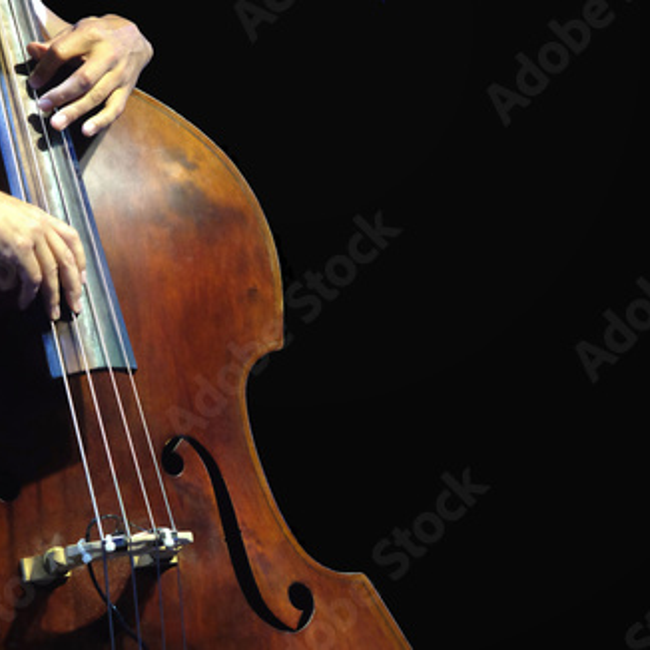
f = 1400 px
What length does the f-hole at x=238, y=539 have? Reply in plain English.
The overall length of the f-hole at x=238, y=539 works out to 19.0 cm.

